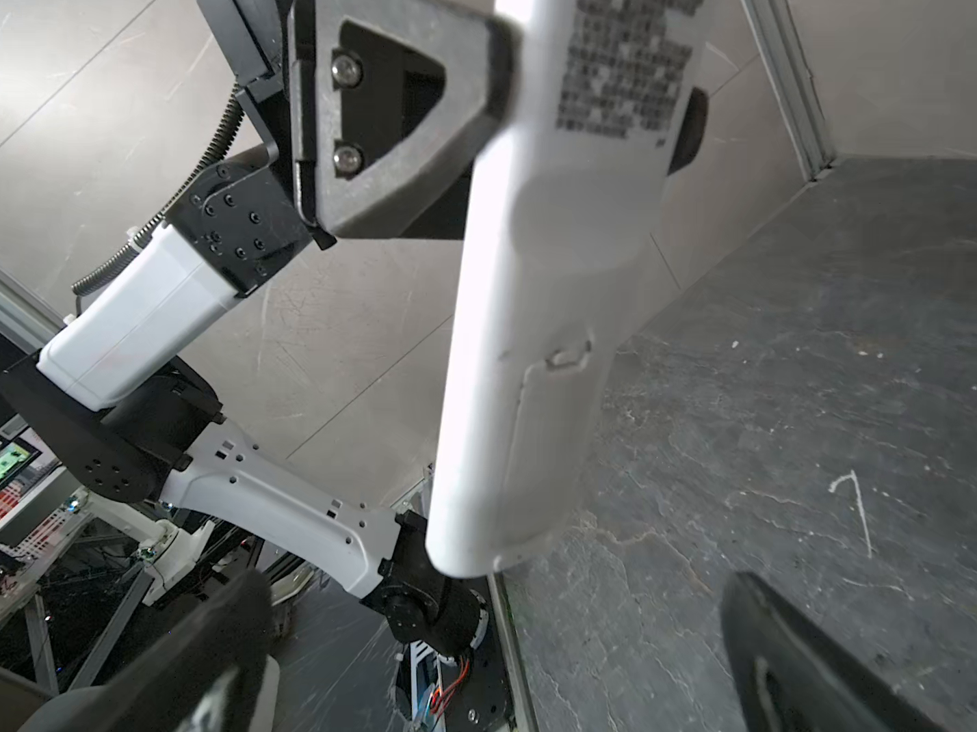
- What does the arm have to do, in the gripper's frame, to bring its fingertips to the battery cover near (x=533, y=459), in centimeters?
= 1.1 right, 0.0 up, 3.6 forward
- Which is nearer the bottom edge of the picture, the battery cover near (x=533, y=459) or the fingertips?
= the fingertips
